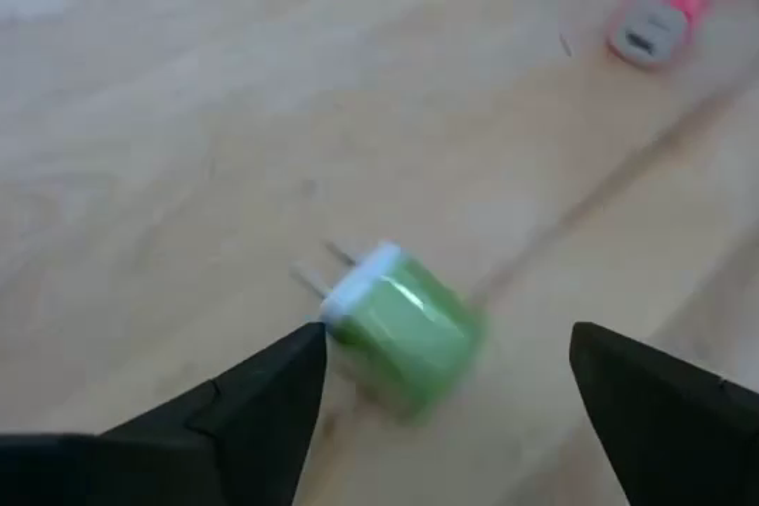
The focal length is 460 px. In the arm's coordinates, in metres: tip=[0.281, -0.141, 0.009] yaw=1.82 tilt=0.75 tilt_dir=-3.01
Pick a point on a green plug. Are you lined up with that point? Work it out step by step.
Green plug: at (404, 326)
Where the gripper would land if it went straight down: (446, 337)
Offset right in the image ≈ -0.011 m
Offset up in the image ≈ 0.002 m
Image right, in the arm's axes = (cos(yaw), sin(yaw)) = (cos(1.82), sin(1.82)) = (-0.247, 0.969)
Image up, in the arm's axes = (-sin(yaw), cos(yaw)) = (-0.969, -0.247)
Move = offset right × image right + offset up × image up = -0.011 × (-0.247, 0.969) + 0.002 × (-0.969, -0.247) = (0.001, -0.011) m
Target = tip + move = (0.281, -0.141) + (0.001, -0.011) = (0.282, -0.152) m
Distance to move = √(0.001² + (-0.011)²) = 0.011 m
Lined up (within 0.02 m)? 0.011 < 0.02, so yes
